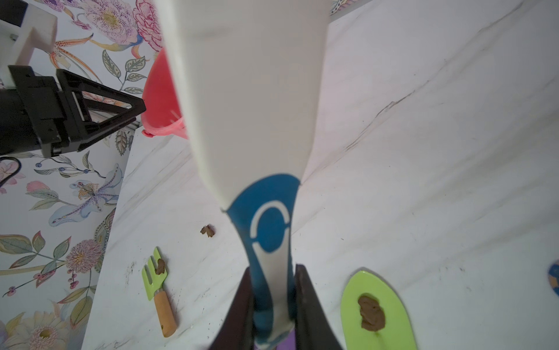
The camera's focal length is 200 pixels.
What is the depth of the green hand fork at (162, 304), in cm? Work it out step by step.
Actual span ≈ 17.6 cm
Opposite edges: (150, 256), (170, 335)
Span in the image = √((170 - 150)² + (335 - 256)²) = 81 px
Depth = focal length × actual span / span in the image = 200 × 17.6 / 81 = 43.5 cm
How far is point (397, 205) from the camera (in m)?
0.256
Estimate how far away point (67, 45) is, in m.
0.494
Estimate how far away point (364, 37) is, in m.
0.354
